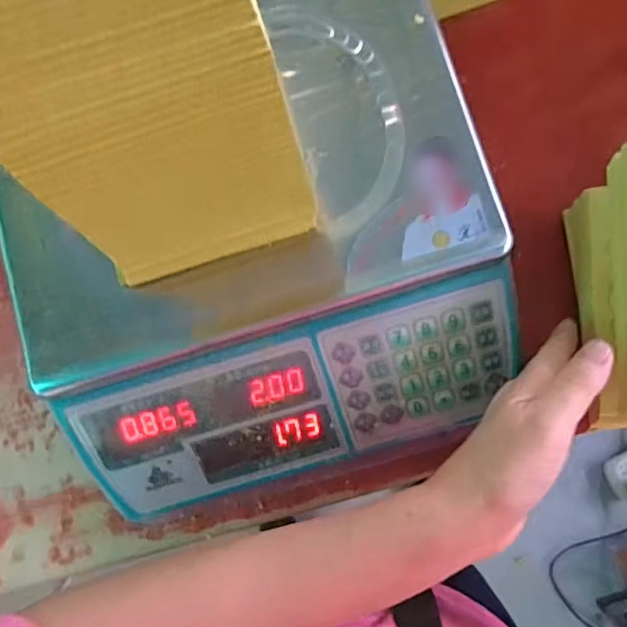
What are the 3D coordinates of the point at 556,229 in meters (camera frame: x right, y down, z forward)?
(0.183, -0.062, 0.413)

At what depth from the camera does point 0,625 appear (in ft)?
0.802

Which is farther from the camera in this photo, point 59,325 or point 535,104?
point 535,104

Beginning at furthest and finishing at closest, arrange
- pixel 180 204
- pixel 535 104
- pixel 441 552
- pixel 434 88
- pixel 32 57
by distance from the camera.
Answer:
pixel 535 104, pixel 434 88, pixel 180 204, pixel 441 552, pixel 32 57

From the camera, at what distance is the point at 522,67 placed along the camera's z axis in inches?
17.61

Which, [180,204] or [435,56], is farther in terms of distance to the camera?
[435,56]

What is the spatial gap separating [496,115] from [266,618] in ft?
1.275

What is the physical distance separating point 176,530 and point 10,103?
11.96 inches

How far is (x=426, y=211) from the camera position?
33.0cm

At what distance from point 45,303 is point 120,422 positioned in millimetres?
84

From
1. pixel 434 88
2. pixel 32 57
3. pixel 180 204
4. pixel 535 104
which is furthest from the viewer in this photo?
pixel 535 104

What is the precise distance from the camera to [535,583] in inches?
44.43

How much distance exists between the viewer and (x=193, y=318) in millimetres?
349

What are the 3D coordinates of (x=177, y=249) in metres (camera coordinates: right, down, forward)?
(-0.075, -0.035, 0.331)

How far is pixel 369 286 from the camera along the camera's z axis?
0.334 m

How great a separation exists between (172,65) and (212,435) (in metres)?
0.223

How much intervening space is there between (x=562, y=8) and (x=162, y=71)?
0.369 metres

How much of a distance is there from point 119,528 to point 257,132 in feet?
1.026

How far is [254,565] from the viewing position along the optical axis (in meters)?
0.271

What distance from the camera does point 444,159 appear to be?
33.7 cm

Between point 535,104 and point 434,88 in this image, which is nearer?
point 434,88

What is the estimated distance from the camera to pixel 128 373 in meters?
0.353

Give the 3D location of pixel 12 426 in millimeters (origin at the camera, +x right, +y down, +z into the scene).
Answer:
(-233, 90, 452)
